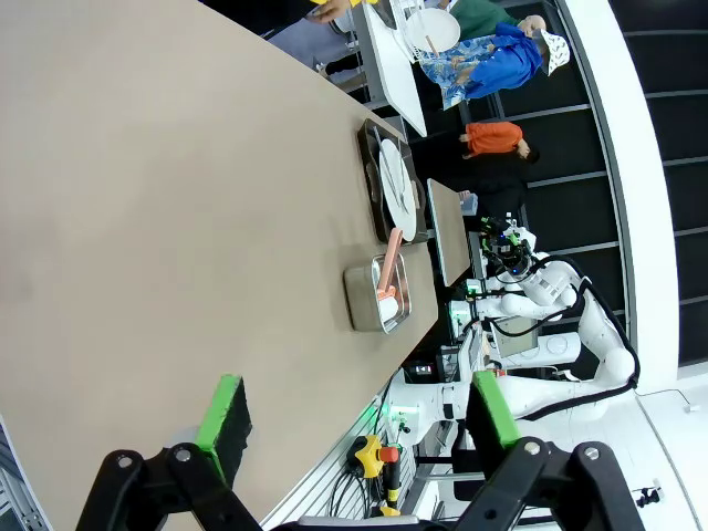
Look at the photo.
Give the 3D distance separating pixel (669, 426) and the table at (166, 200). Answer in centimeters. Format: JSON
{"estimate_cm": 360.8}
What's the depth to the table at (166, 200)? Answer in centimeters. Format: JSON
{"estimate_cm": 32.7}
I want to know how far pixel (37, 55) is from the camera. Answer in centimeters. Format: JSON
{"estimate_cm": 20.0}
Report the depth difference of pixel (447, 477) with respect to pixel (280, 277). Answer in centimeters. Format: JSON
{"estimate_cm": 76.0}
depth from camera for pixel (669, 426)
Answer in centimeters. Format: JSON
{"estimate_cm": 232.8}
Need depth of pixel (370, 62) from the camera. Answer in centimeters. Format: JSON
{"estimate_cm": 111.8}
